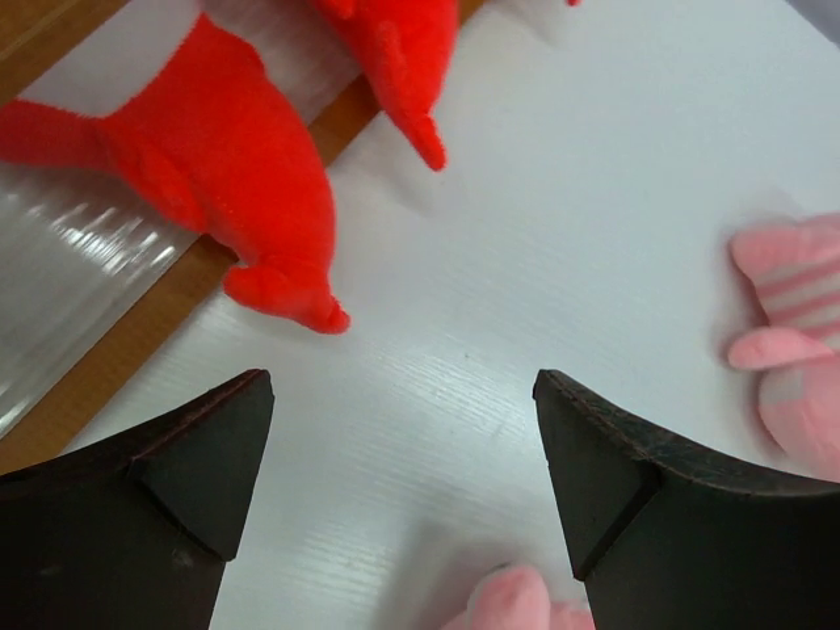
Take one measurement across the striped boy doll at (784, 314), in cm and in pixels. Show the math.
Actual span ≈ 14.9 cm
Opposite edges: (784, 225), (784, 448)
Apparent span = 448 − 225 = 223 px
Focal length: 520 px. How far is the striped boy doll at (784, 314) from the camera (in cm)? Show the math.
Depth = focal length × actual span / apparent span = 520 × 14.9 / 223 = 34.7 cm
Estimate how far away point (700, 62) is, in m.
0.36
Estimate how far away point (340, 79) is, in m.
0.27
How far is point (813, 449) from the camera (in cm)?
32.1
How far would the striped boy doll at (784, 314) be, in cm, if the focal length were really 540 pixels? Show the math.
Depth = focal length × actual span / apparent span = 540 × 14.9 / 223 = 36.1 cm
